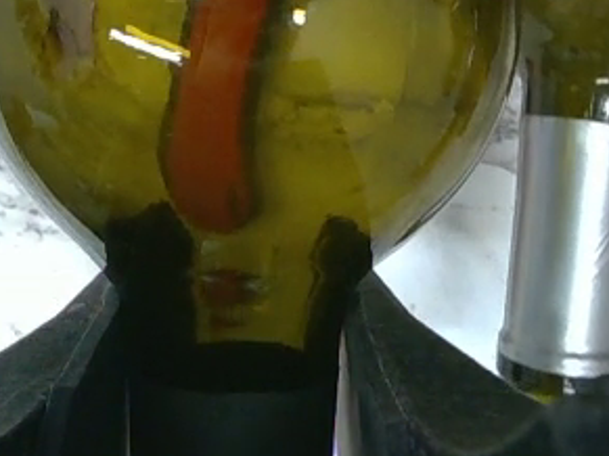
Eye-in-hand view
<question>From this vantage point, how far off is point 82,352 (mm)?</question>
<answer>Approx. 96 millimeters.</answer>
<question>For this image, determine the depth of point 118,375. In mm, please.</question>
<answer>Approx. 108 millimeters.</answer>
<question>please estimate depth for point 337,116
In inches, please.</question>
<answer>Approx. 3.4 inches.</answer>
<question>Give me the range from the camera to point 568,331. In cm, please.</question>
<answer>Approx. 18.8 centimeters.</answer>
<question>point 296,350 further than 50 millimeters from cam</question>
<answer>Yep.</answer>
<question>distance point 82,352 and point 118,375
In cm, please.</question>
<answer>Approx. 1.3 centimeters.</answer>
